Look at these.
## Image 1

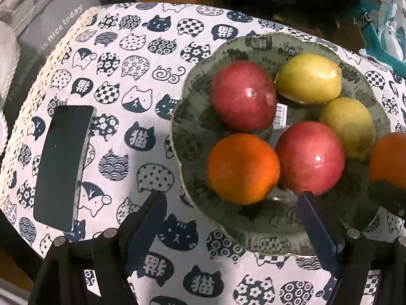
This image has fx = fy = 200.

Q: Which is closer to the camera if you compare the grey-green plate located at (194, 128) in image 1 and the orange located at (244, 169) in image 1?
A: The orange.
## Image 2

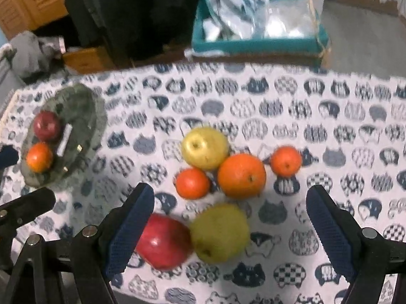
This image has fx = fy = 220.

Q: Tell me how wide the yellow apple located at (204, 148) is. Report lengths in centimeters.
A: 5.8 cm.
